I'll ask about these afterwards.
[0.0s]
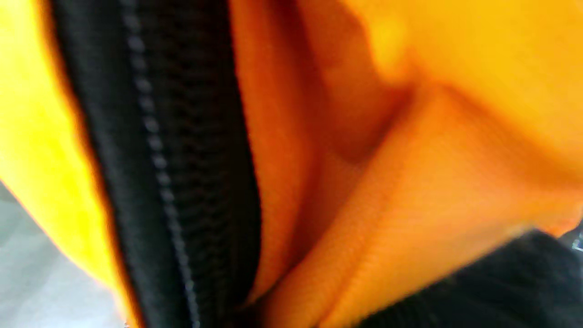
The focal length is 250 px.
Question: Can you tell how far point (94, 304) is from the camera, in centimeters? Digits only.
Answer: 47.8

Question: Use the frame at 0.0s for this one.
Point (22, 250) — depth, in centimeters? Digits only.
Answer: 40.9

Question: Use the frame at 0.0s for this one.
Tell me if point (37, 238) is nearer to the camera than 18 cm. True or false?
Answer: false

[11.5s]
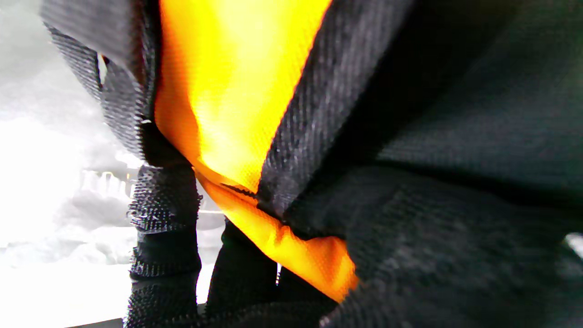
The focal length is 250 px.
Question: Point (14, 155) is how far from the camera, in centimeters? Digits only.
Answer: 43.1

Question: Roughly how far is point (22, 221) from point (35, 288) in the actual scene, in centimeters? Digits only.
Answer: 19.7

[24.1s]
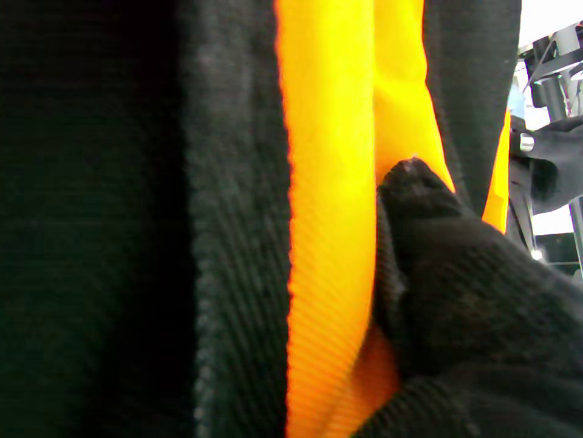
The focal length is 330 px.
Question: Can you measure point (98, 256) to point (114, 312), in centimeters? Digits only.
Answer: 1.2

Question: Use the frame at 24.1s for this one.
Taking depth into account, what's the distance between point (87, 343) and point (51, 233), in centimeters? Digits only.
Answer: 2.2

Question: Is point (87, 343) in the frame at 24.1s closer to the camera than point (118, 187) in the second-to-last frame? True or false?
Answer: true

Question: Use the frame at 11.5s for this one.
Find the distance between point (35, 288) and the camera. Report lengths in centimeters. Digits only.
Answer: 56.6

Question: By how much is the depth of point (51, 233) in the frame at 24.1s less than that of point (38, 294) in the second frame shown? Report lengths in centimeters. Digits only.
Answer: 51.5

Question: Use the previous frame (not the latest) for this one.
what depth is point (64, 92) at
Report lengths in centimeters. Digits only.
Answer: 41.4

